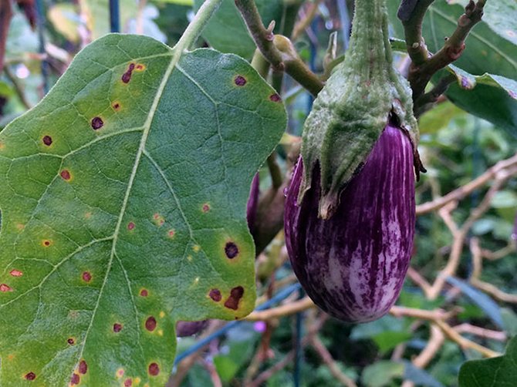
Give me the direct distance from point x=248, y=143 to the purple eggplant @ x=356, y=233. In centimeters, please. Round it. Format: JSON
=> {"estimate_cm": 7}
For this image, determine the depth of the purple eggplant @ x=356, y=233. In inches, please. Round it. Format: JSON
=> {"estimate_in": 17}
